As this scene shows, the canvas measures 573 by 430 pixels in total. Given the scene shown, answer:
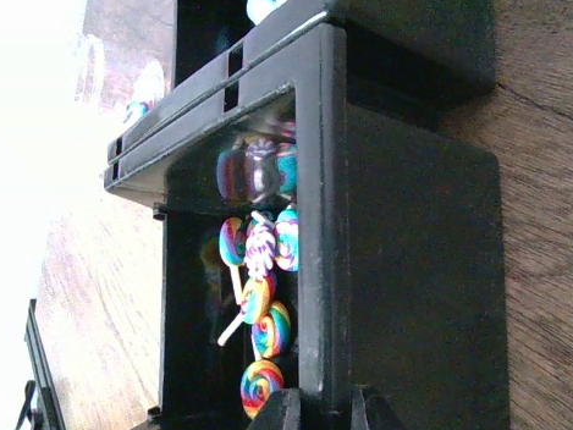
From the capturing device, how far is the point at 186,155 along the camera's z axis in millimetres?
148

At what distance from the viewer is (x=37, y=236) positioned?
756mm

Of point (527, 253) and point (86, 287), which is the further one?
point (86, 287)

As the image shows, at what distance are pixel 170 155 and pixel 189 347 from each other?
4.59 inches

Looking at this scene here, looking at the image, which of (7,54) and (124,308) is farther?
(7,54)

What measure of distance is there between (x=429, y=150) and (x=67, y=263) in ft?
1.868

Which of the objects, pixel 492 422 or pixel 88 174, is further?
pixel 88 174

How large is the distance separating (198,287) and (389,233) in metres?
0.154

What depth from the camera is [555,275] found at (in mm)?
125

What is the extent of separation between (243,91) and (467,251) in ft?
0.231

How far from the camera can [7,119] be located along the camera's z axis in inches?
26.86

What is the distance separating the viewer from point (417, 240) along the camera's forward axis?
11.0cm

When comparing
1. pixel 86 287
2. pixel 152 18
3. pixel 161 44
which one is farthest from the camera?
pixel 86 287

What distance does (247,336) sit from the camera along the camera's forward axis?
0.240 meters

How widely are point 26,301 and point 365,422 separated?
839 millimetres

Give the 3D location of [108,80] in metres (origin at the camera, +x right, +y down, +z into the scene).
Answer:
(-0.130, -0.099, 0.363)

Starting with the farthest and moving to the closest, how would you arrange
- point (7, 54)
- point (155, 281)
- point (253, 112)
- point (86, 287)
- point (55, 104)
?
point (55, 104) > point (7, 54) > point (86, 287) > point (155, 281) > point (253, 112)

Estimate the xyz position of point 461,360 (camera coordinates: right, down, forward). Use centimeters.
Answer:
(4.4, 3.7, 11.7)

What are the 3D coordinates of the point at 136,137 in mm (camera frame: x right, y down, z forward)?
(-53, -27, 174)

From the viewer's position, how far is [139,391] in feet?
1.197

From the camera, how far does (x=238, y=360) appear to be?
0.239 meters

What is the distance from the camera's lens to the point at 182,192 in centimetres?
19.6

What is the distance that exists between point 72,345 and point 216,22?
0.428 m
